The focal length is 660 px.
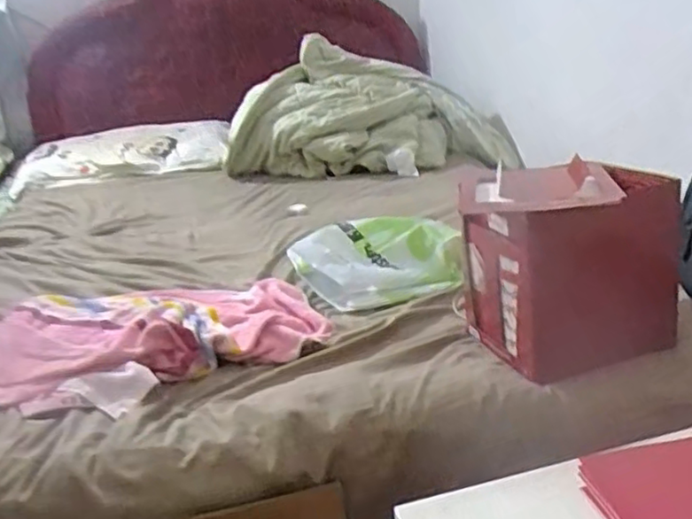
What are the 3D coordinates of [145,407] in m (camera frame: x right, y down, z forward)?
(-0.260, 0.193, 0.876)

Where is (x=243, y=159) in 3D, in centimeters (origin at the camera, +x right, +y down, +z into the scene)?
(-31.1, -30.3, 203.3)

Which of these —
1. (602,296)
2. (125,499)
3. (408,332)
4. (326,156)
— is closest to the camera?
(125,499)

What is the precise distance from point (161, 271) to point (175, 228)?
231 mm

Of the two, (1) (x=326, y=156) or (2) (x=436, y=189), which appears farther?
(1) (x=326, y=156)

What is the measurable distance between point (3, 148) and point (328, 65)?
1.20 meters

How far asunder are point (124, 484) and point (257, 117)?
4.831 feet

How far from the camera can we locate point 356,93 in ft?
6.59

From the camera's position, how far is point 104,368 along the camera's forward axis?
3.098 ft

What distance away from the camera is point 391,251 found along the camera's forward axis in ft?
4.12

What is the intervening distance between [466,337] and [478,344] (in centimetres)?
3.7

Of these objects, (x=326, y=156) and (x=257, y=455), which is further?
(x=326, y=156)

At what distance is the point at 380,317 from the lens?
1.06 meters

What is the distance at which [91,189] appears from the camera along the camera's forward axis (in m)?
1.99

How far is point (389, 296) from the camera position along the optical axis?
46.42 inches

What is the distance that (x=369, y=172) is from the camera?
1.95 meters

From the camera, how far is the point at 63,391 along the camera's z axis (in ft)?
3.06

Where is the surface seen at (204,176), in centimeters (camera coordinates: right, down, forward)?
(-42.9, -25.1, 203.7)

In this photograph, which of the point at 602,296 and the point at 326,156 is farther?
the point at 326,156

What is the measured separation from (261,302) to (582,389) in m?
0.56

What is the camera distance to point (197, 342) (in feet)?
3.23

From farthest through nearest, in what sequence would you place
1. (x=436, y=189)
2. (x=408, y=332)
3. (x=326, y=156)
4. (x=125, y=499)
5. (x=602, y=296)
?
(x=326, y=156), (x=436, y=189), (x=408, y=332), (x=602, y=296), (x=125, y=499)

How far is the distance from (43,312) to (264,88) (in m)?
1.13
